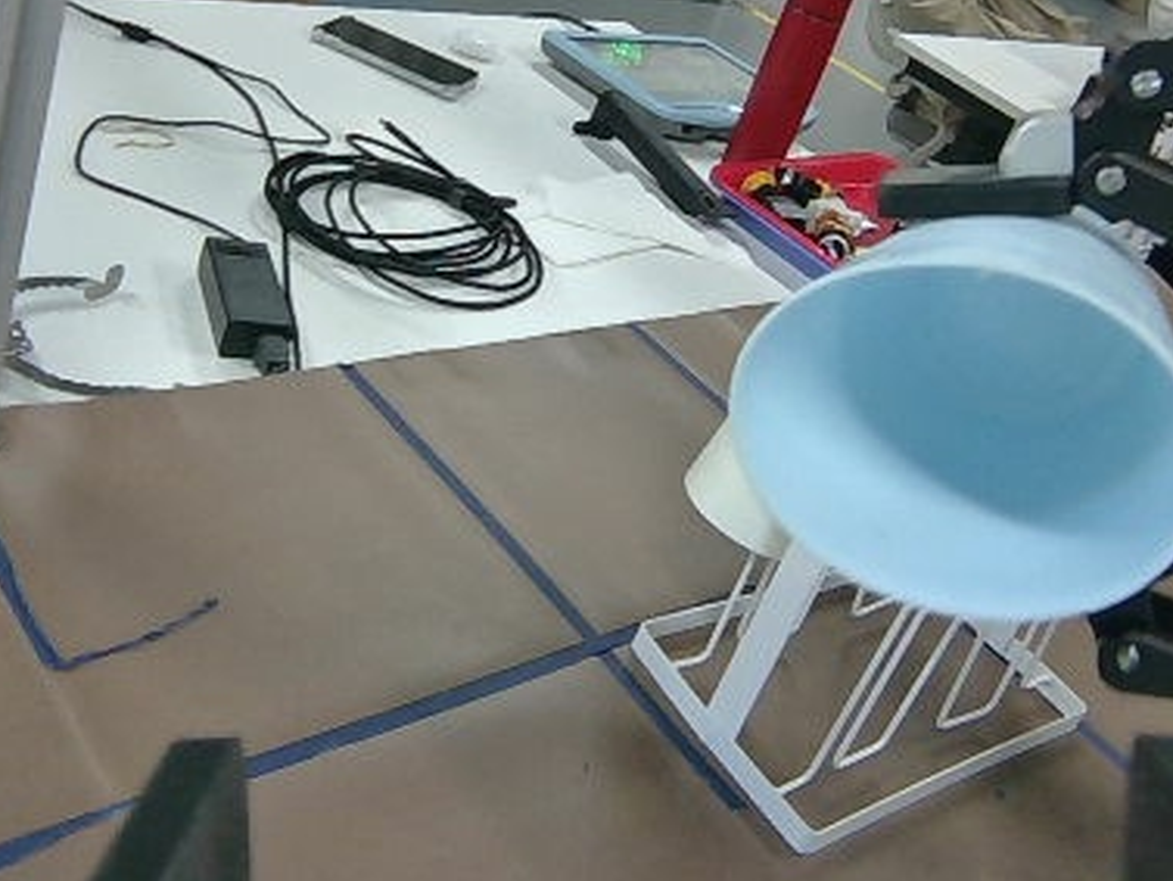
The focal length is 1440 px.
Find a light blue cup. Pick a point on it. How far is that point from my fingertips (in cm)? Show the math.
Where the fingertips would meet: pixel (701, 763), depth ≈ 16.0 cm
Light blue cup: pixel (972, 424), depth ≈ 32.9 cm
Ahead = object depth − fingertip depth = 32.9 − 16.0 = 16.9 cm
Right of the fingertips ≈ 7.5 cm
Down from the fingertips ≈ -1.7 cm
Total distance = √(ahead² + right² + down²) = √(16.9² + 7.5² + (-1.7)²) = 18.6 cm
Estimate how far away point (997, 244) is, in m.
0.293
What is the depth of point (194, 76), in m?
1.296
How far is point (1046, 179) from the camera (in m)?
0.314
